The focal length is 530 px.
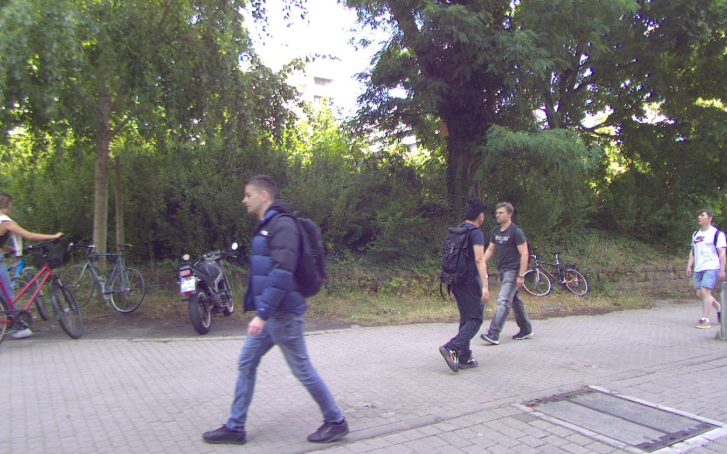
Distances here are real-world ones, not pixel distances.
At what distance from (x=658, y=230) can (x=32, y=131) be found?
14.5 metres

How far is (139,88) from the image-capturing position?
6.86m

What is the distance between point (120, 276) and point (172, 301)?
1.42 meters

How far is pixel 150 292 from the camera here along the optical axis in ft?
30.7

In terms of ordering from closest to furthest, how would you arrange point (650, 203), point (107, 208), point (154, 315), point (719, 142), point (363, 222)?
point (154, 315), point (107, 208), point (363, 222), point (719, 142), point (650, 203)

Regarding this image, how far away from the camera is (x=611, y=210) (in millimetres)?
14330

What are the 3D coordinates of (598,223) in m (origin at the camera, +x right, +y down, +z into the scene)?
(6.24, -0.09, 14.74)

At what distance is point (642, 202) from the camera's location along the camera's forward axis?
46.3ft

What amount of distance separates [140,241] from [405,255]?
5.29 m

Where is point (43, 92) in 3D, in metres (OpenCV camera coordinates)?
(-3.62, -1.46, 5.75)

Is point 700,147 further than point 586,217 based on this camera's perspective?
No

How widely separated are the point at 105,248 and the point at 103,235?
273 millimetres

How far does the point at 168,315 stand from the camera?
785 cm

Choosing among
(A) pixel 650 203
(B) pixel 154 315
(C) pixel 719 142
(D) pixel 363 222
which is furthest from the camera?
(A) pixel 650 203

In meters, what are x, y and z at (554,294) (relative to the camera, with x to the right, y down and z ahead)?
(3.85, 1.31, 11.10)

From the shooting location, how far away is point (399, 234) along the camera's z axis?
11.6 m

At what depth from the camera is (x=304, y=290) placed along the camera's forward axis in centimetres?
358

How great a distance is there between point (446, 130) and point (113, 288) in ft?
26.0

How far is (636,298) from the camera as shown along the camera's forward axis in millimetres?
11818

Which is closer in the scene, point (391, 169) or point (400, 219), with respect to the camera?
point (400, 219)

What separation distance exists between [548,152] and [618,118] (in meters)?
6.97

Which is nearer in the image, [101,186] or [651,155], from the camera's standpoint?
[101,186]

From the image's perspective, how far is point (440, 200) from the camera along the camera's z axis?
1405 cm
